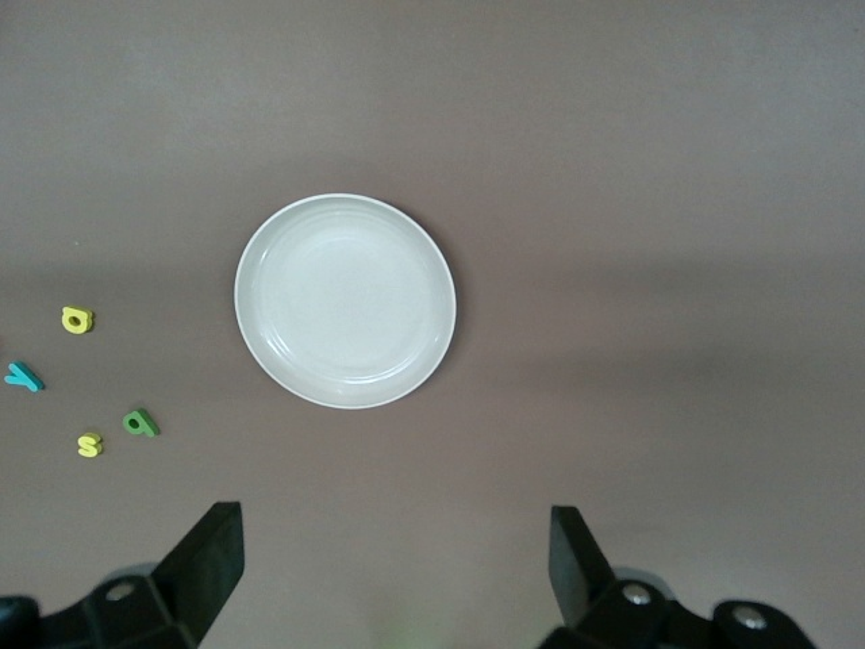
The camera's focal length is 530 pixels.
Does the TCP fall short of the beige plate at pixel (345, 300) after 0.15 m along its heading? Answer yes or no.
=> yes
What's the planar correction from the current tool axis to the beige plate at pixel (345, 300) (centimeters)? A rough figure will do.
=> It's 7 cm to the left and 5 cm up.
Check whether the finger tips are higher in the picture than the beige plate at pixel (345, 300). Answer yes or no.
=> No.
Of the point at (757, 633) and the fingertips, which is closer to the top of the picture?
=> The fingertips are closer to the top edge than the point at (757, 633).
